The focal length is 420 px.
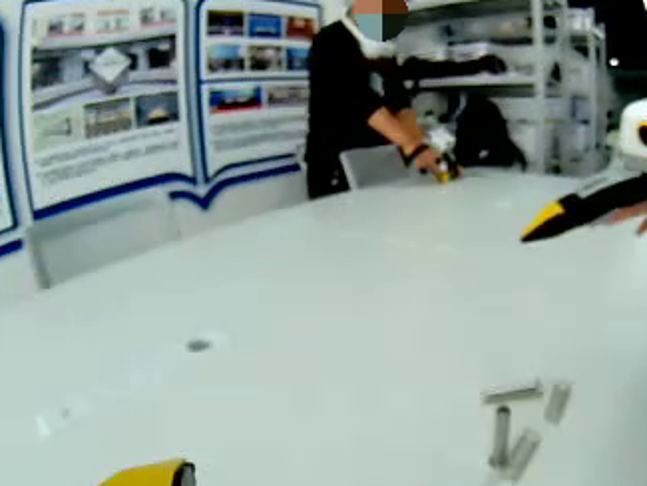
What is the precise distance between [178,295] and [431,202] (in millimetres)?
807

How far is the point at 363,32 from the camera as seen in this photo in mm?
1475

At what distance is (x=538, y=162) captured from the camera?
87.52 inches

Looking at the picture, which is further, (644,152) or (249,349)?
(249,349)

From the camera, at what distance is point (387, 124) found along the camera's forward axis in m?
1.531

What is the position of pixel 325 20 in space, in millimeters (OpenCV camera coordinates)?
(-63, -1567, 2722)

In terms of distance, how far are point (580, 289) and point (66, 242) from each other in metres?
1.114

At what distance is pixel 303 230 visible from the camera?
1.067 meters

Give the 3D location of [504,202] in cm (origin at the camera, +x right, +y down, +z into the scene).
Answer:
(52.9, -12.6, 116.0)

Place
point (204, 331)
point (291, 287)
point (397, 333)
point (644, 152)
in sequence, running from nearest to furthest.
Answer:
point (644, 152)
point (397, 333)
point (204, 331)
point (291, 287)

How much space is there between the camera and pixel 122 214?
1019mm

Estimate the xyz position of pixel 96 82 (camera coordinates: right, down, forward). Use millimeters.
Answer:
(-1191, -794, 1811)

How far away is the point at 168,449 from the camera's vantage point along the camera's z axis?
0.353 metres

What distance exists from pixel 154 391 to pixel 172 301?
0.278 m

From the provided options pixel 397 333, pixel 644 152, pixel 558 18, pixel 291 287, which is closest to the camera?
pixel 644 152

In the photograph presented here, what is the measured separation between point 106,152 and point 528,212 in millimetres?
1932

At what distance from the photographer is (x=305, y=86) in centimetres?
272.7

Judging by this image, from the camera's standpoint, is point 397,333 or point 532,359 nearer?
point 532,359

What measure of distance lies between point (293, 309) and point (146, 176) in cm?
180.9

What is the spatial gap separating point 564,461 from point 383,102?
1.484 m

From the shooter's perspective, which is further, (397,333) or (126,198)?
(126,198)

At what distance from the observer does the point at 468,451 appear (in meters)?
0.304

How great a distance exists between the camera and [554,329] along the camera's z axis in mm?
461
